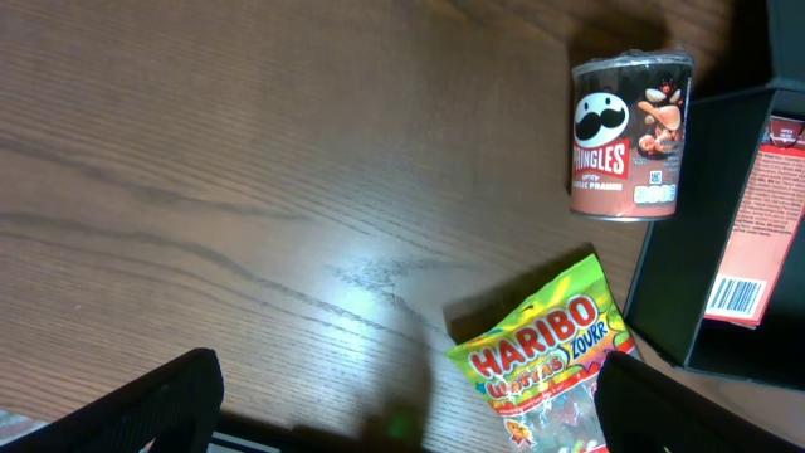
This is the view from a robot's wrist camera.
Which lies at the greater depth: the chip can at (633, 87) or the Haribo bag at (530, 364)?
Farther: the Haribo bag

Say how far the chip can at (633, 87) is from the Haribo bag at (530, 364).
Approximately 21.3 cm.

